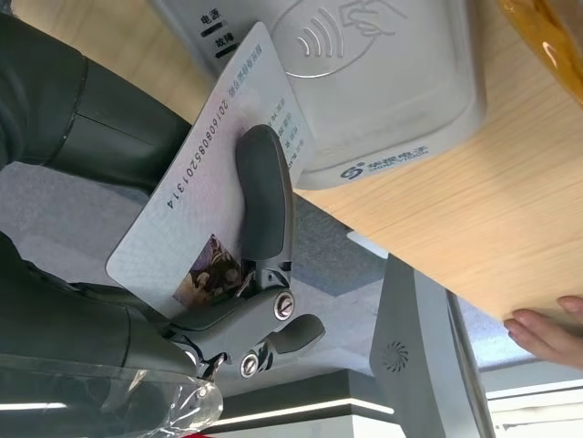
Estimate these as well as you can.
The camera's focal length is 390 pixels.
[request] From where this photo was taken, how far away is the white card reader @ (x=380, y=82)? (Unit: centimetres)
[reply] 13.4
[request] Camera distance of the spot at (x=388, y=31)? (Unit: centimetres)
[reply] 12.0
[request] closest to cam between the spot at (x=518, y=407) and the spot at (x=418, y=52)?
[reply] spot at (x=418, y=52)
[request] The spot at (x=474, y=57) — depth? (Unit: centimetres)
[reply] 13.1
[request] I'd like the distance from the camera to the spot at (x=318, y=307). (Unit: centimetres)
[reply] 224.1
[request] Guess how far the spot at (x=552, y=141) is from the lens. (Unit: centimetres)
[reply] 19.9
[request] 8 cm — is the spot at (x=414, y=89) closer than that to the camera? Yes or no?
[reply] No
